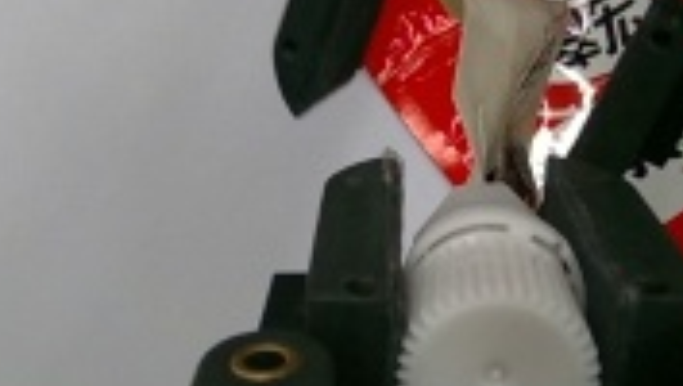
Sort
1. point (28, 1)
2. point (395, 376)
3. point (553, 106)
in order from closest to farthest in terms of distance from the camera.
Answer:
1. point (395, 376)
2. point (553, 106)
3. point (28, 1)

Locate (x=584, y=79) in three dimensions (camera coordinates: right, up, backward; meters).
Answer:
(0.092, 0.043, -0.309)

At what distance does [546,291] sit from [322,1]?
0.096 metres

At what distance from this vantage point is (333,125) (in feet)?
1.059

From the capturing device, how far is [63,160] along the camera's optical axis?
336 millimetres

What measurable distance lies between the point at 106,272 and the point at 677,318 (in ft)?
0.865

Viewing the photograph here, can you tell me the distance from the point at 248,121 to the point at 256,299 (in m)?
0.074

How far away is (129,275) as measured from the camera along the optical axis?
1.012 feet

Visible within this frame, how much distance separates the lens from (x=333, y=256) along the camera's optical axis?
0.085m

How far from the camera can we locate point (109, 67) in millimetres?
354

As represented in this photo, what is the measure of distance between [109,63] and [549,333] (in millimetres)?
306

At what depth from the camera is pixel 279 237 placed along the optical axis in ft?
1.001

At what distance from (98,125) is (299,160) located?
8.6cm

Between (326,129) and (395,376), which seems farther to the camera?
(326,129)

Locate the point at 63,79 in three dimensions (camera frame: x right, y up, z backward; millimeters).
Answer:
(-115, 48, -355)

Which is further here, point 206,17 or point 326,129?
point 206,17

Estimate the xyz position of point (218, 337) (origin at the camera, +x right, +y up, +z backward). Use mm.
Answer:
(-42, -50, -292)

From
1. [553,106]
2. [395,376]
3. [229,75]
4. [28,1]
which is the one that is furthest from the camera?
[28,1]

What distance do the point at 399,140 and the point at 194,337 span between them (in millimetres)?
103

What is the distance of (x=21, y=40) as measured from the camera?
36.8 cm

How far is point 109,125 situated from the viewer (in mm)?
340

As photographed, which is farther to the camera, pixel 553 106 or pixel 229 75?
pixel 229 75

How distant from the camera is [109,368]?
293 millimetres
